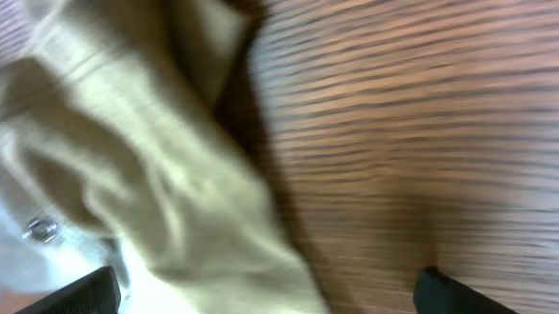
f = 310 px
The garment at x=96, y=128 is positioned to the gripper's left.
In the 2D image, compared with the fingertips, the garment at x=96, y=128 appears higher.
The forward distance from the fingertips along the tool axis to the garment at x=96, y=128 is 0.8 in.
